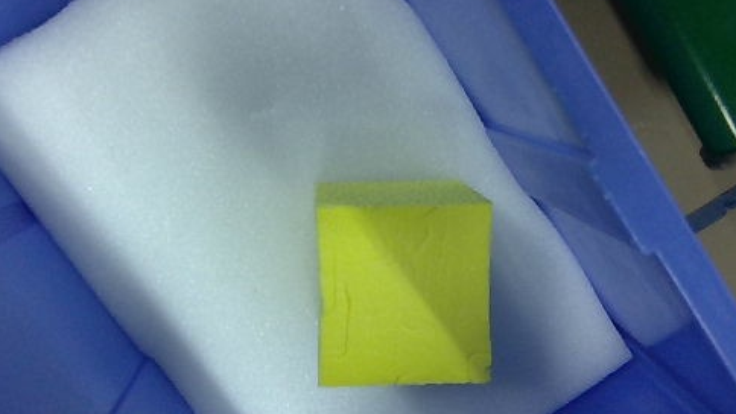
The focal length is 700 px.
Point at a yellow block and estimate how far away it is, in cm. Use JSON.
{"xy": [403, 247], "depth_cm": 23.2}
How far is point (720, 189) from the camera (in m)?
0.33
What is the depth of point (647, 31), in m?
0.25
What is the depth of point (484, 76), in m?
0.24
